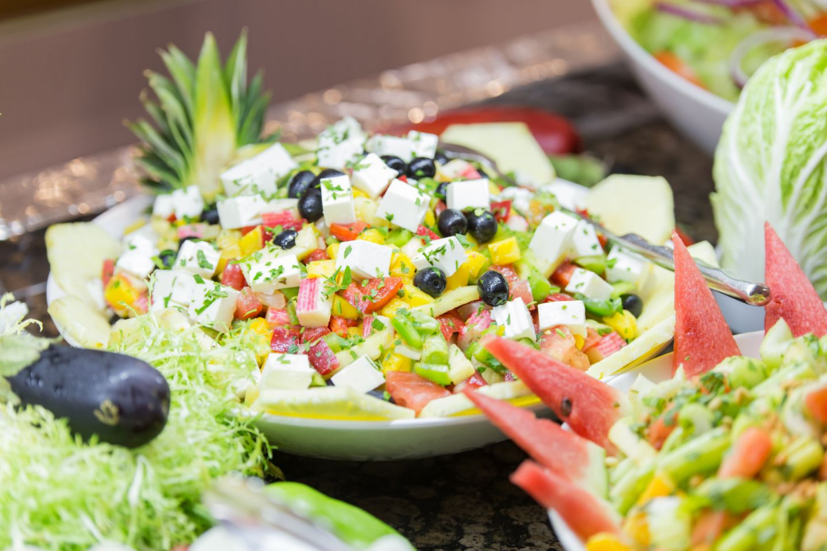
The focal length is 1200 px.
1. Answer this for the image: the pineapple crown leaves closer to the camera than pixel (326, 375)?
No.
2. Along the viewing direction, how far away is the watermelon wedge at (697, 319) in cm?
Around 67.6 cm.
3. Checking: how far is the watermelon wedge at (697, 319) from the feta cheese cube at (258, 173) in cm?
Around 31.3 cm.
